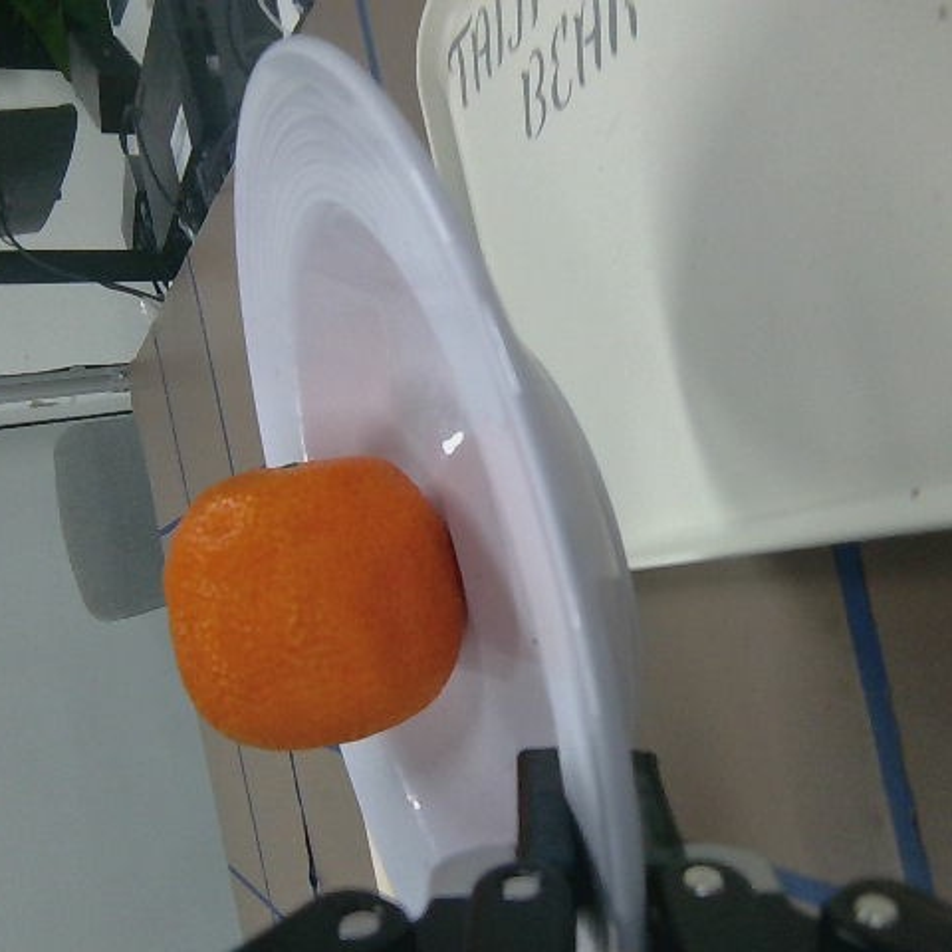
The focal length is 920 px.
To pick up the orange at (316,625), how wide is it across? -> Close to 6.5 centimeters.
